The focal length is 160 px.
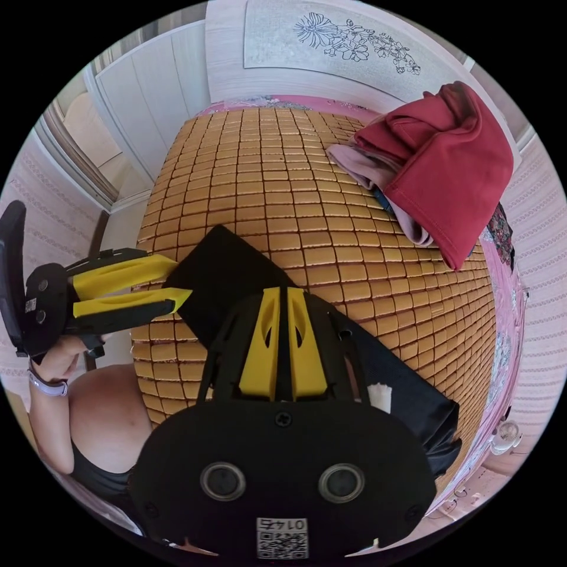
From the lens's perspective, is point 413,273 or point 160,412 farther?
point 413,273

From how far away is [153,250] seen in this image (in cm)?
17.0

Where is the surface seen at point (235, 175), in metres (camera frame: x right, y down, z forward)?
(-0.069, -0.161, 0.198)

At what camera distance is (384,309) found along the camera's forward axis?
0.561 ft

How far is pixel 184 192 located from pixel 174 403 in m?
0.27

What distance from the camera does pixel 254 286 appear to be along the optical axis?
0.16 metres

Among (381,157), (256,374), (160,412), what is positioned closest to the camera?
(256,374)

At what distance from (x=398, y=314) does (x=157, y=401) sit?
0.31 m

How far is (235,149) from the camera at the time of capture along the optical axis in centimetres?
21.2

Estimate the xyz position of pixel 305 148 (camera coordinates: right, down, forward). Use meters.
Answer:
(0.036, -0.237, 0.220)

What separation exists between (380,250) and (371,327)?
98 mm

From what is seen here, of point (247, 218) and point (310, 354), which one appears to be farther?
point (247, 218)

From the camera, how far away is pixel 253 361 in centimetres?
6.8

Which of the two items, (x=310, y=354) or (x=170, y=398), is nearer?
(x=310, y=354)

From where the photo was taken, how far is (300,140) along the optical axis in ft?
0.74

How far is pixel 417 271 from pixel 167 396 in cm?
35.6

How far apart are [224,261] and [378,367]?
20.3 centimetres

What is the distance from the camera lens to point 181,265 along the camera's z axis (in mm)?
165

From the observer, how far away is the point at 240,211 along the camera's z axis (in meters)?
0.18

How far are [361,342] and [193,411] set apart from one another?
16.1 cm

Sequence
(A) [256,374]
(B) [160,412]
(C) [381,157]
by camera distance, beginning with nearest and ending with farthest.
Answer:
1. (A) [256,374]
2. (B) [160,412]
3. (C) [381,157]

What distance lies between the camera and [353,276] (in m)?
0.17

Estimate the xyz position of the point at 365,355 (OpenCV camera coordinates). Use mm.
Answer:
(87, 70, 155)
